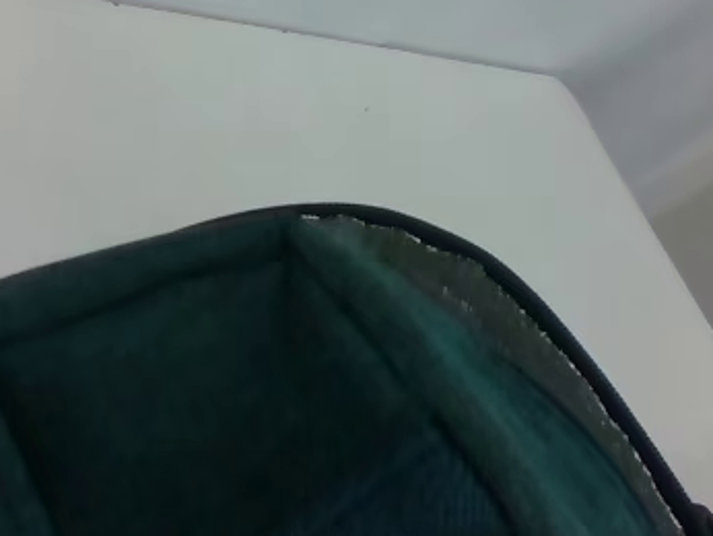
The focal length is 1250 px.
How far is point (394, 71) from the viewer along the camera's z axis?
0.75 meters

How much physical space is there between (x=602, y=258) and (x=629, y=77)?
21.2 cm

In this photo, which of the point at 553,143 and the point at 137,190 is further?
the point at 553,143

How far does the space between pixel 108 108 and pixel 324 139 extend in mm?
157

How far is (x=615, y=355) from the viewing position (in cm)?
78.3

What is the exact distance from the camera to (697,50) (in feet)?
3.29

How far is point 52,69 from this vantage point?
19.53 inches

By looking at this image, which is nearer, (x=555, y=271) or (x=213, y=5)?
(x=213, y=5)

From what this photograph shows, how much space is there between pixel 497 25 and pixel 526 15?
2.0cm

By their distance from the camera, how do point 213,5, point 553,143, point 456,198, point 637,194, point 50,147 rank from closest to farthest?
point 50,147, point 213,5, point 456,198, point 553,143, point 637,194

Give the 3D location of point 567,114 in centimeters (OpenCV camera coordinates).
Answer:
(15.9, -11.7, 96.0)

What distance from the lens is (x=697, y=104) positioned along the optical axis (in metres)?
1.15

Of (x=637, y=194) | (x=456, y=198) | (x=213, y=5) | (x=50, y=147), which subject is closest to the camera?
(x=50, y=147)

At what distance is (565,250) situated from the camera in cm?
81.4

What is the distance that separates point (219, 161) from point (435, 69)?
0.28m

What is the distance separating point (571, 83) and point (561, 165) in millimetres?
102

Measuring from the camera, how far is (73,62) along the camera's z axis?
0.51 meters

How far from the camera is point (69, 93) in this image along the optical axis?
0.50m

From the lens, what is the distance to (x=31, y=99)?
0.48 metres

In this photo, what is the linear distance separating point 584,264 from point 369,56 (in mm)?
205

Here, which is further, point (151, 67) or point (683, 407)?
point (683, 407)

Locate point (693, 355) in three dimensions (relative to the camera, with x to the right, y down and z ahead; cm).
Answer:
(23.1, 6.0, 88.7)

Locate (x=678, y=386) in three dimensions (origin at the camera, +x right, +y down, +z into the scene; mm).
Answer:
(208, 77, 835)
